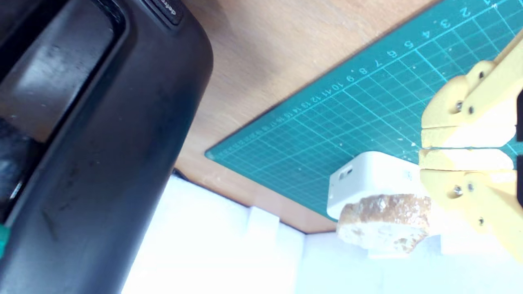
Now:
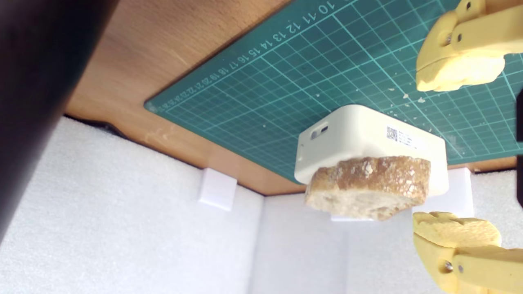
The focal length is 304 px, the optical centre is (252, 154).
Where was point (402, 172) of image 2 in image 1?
[408, 206]
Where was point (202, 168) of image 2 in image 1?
[249, 206]
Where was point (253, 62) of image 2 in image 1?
[287, 122]
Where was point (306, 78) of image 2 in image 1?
[329, 131]
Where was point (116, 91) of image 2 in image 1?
[185, 144]
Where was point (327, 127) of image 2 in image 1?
[351, 170]
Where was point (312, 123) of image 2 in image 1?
[339, 166]
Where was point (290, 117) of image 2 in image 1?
[321, 161]
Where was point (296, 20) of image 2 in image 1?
[316, 94]
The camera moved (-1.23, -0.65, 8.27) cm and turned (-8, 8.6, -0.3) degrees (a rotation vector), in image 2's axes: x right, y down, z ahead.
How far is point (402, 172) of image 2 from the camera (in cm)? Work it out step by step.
In image 1: (408, 206)
Lens distortion: small
With the camera's turn undone = (408, 206) rotated by (8, -8.6, 0.3) degrees = (352, 162)
Shift in x = 352 - 402 = -50 px
Pixels from centre = 352 - 252 = 100 px
Depth = (focal length * move right - pixels from centre * move ahead) / shift = (304 * (-1.23) - 100 * 8.27) / (-50) = (-373.92 - 827) / (-50) = -1200.92 / (-50) = 24.0 cm
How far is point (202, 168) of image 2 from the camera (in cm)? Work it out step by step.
In image 1: (249, 206)
Lens distortion: small
With the camera's turn undone = (249, 206) rotated by (8, -8.6, 0.3) degrees = (203, 163)
Shift in y = 163 - 168 = -5 px, too small to triangulate
Depth: about 56.3 cm
